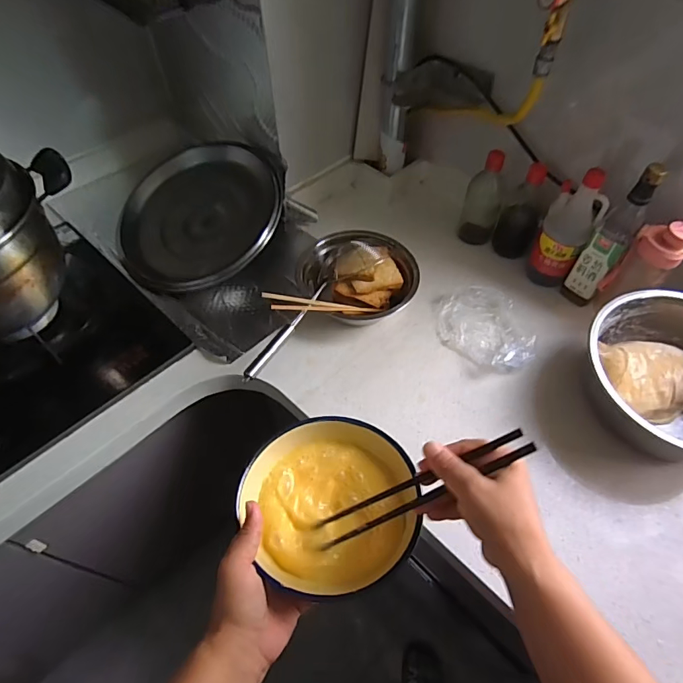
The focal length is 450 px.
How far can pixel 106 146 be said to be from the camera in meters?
1.195

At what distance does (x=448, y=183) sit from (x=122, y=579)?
46.44 inches

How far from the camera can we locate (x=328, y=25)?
86.6 centimetres

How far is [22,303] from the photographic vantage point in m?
0.701

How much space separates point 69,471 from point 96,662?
134.3 cm

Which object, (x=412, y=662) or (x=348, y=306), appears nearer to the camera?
(x=348, y=306)

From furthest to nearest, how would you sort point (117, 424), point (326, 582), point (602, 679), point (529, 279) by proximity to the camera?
point (529, 279) > point (117, 424) > point (326, 582) > point (602, 679)

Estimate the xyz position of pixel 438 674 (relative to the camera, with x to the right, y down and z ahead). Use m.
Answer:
(0.272, 0.934, 1.176)

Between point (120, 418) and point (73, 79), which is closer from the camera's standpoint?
point (120, 418)

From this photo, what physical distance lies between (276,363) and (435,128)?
0.656 meters

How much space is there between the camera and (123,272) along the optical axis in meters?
0.951

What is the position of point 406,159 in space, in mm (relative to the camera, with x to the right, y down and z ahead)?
(156, -418, 1097)

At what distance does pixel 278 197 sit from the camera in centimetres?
94.1

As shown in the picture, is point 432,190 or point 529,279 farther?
point 432,190

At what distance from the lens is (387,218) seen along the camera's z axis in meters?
1.058

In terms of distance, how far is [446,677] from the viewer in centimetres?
116.0

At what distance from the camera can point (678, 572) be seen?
60.4cm

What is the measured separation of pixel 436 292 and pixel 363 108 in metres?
0.438

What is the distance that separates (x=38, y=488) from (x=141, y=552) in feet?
1.361

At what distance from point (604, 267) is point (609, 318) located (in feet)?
0.363

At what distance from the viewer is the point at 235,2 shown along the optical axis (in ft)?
2.578

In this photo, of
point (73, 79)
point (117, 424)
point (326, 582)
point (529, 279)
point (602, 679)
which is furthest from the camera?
point (73, 79)

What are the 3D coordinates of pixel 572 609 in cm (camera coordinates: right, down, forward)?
(16.4, 19.0, 29.6)
